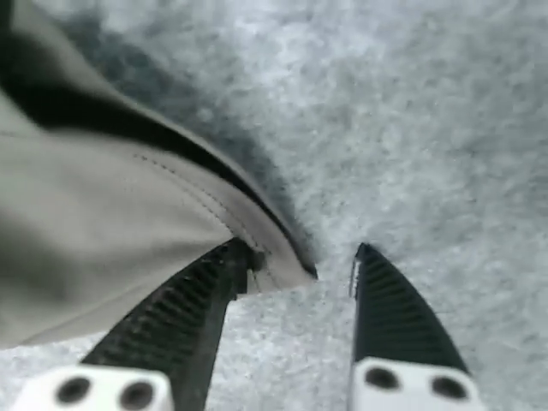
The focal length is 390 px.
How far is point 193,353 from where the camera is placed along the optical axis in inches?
3.40

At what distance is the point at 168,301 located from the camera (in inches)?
3.93

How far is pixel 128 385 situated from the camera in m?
0.07

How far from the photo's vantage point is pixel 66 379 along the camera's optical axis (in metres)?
0.07

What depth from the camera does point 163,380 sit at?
0.244 ft

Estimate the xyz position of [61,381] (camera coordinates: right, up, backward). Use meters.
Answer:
(-0.039, -0.034, -0.073)

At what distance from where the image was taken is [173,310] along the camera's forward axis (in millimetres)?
98

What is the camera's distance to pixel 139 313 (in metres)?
0.10

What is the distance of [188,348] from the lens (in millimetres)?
87

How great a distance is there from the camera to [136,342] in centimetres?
8.6
